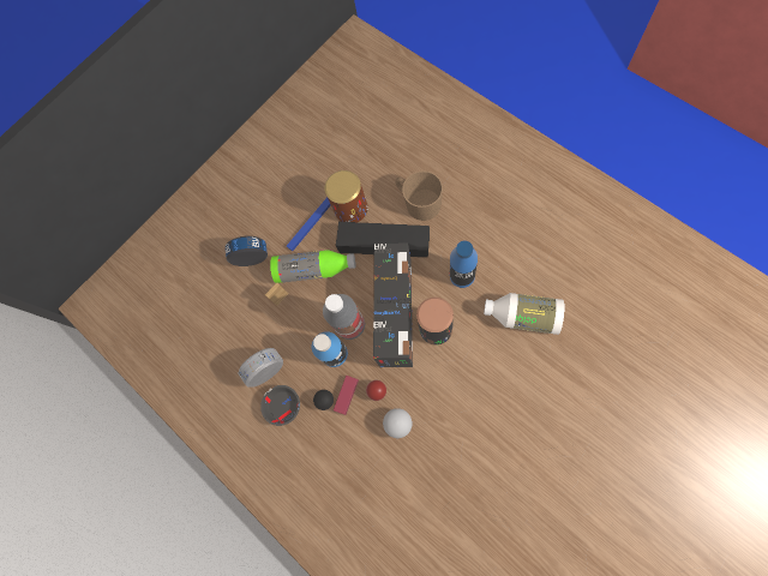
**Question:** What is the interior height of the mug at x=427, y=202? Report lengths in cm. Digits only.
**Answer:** 6.9

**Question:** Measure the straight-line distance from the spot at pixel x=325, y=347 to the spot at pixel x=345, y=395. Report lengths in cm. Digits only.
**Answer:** 12.7

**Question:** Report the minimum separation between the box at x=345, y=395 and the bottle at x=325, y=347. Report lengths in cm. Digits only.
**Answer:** 2.6

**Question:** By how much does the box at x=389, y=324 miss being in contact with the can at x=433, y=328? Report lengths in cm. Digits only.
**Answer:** 1.5

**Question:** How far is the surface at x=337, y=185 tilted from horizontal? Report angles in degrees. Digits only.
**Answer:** 0

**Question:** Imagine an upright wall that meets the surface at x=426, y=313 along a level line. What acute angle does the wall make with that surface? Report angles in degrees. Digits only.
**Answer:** 89

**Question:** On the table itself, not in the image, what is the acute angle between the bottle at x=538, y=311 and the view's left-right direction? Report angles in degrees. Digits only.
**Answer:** 10

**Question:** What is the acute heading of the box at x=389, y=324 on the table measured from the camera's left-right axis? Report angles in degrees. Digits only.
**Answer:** 90

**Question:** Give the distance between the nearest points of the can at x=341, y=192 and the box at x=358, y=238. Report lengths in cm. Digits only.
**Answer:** 1.2

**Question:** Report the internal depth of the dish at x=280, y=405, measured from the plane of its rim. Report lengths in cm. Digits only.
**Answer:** 1.9

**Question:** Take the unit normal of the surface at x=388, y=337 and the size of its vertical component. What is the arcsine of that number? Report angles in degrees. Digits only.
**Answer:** 90

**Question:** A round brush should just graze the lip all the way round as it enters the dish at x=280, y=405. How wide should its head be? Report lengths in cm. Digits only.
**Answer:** 7.1

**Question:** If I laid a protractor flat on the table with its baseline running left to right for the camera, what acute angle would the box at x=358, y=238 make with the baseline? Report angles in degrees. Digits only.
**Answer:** 6

